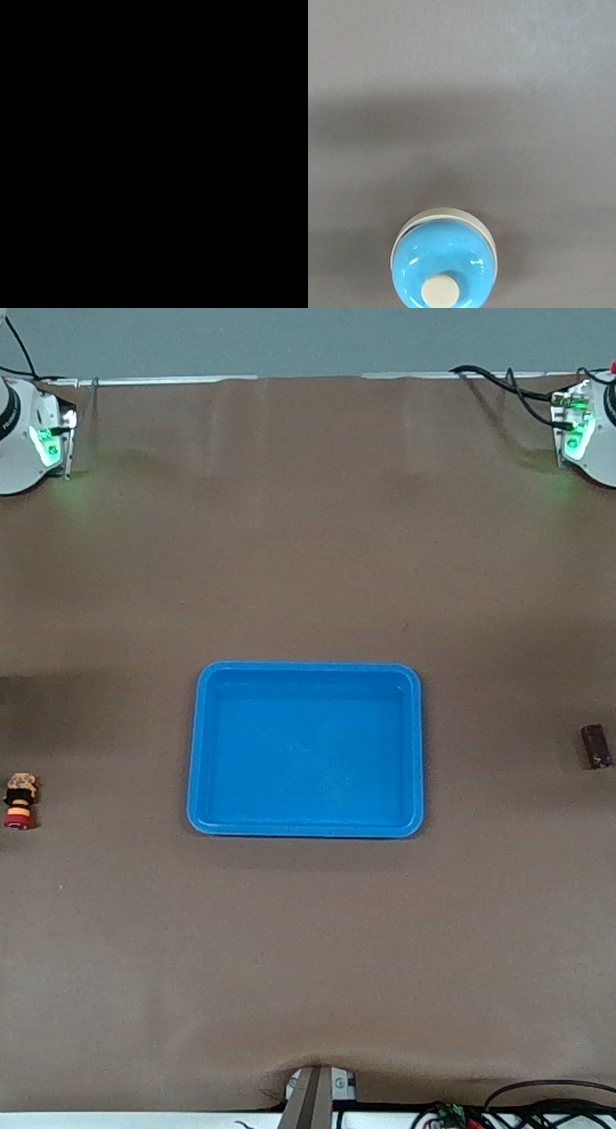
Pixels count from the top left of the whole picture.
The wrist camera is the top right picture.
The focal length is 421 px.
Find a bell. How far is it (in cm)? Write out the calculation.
Position in the image: (443, 268)
Endpoints: (391, 264), (497, 264)
Size in pixels = 497 - 391 = 106 px
Physical size ≈ 5.9 cm
Distance = focal length × physical size / size in pixels = 421 × 5.9 / 106 = 23.4 cm
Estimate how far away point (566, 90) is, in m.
0.23
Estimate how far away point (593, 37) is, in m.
0.23
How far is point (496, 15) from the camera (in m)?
0.23
